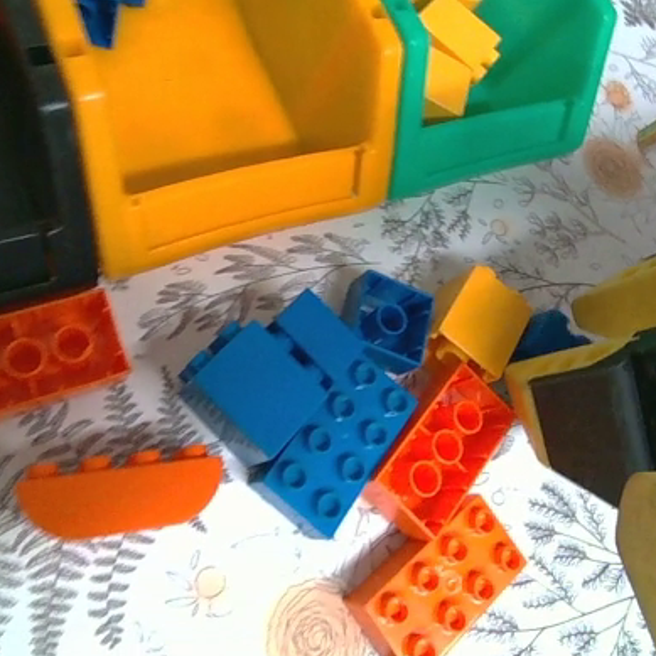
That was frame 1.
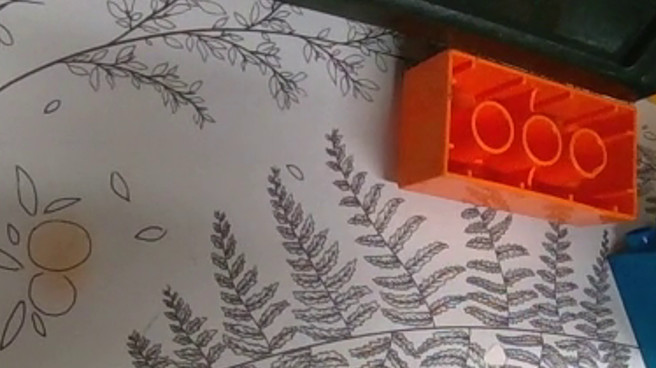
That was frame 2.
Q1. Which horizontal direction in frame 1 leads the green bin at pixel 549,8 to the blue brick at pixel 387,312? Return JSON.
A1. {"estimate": "left"}

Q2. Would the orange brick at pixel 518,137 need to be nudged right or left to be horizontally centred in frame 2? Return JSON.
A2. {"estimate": "left"}

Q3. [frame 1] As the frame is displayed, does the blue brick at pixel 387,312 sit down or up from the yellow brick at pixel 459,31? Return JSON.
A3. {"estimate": "down"}

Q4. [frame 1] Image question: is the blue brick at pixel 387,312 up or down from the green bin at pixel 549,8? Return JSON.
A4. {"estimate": "down"}

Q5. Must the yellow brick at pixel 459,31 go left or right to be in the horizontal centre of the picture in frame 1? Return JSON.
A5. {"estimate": "left"}

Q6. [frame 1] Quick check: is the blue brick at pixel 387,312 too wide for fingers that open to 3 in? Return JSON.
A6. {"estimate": false}

